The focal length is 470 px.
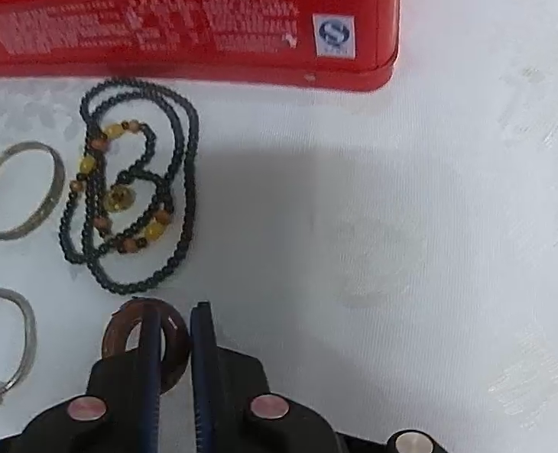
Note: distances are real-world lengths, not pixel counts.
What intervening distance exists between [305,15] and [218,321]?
109 millimetres

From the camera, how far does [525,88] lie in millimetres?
175

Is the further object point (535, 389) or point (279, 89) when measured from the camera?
point (279, 89)

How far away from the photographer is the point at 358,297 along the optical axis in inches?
5.87

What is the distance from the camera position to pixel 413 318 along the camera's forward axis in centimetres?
14.4

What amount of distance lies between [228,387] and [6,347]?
11.3cm

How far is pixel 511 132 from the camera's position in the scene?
16.7cm

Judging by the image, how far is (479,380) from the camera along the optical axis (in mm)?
132

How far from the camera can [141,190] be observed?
17.7cm

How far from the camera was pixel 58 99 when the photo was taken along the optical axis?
20.6 cm

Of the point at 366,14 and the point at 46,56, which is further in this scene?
the point at 46,56

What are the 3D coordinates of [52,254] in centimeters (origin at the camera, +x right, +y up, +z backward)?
(-8.8, -1.2, -16.9)

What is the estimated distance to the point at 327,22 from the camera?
0.154 meters

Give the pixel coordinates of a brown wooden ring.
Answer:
(133, 338)

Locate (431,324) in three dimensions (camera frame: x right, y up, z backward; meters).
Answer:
(0.049, -0.031, -0.142)

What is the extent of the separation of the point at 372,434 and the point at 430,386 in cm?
2.2

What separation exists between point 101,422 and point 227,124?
0.136m

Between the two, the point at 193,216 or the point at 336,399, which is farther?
the point at 193,216
